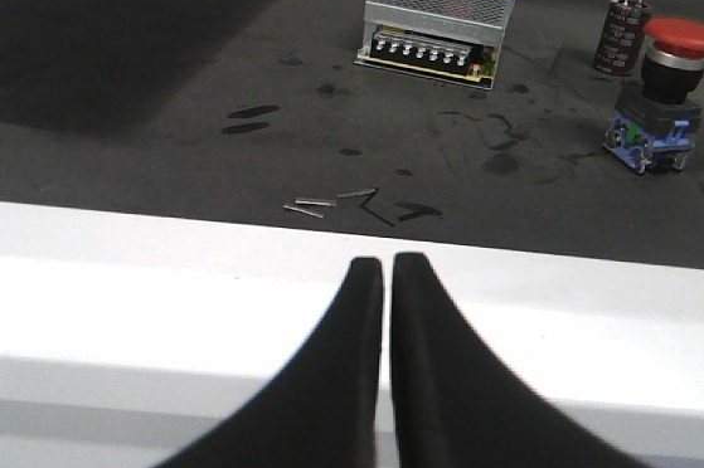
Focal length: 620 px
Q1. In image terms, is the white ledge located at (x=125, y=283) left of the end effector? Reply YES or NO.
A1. YES.

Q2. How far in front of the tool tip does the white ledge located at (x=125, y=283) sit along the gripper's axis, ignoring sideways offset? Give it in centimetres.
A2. 6.8

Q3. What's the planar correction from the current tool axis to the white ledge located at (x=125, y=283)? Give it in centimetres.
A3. 8.1 left, 4.2 down

